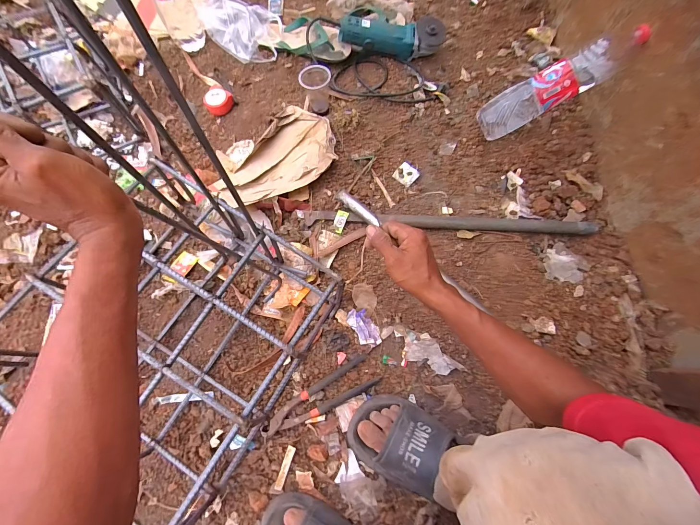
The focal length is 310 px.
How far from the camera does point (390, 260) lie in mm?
388

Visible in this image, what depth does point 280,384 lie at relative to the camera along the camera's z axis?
0.556 metres

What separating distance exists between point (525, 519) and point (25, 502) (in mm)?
258

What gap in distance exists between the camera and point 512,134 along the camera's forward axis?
0.766 m

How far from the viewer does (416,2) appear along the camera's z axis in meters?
0.894

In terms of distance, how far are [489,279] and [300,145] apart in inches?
20.22

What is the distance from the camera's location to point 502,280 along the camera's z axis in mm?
626

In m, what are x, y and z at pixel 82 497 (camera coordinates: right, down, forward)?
(-0.155, 0.137, 0.178)

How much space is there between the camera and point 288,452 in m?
0.520

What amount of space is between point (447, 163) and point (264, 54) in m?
0.562

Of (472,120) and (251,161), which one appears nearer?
(251,161)

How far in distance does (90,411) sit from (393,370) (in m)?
0.458

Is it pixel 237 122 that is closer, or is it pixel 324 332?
pixel 324 332

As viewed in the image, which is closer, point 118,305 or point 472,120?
point 118,305

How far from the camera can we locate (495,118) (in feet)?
2.319

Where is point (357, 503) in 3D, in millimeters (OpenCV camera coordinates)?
(12, 382, 485)

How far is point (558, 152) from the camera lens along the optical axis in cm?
73.5

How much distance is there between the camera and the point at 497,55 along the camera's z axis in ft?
2.741

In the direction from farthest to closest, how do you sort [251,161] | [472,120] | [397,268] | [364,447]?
[472,120] > [251,161] > [364,447] > [397,268]

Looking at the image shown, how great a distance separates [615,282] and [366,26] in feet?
2.655

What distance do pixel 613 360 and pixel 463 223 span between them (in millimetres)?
370

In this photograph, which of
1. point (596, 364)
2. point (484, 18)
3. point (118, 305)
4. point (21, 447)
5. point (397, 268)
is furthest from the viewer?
point (484, 18)

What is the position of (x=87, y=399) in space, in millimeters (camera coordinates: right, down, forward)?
(-170, 89, 199)
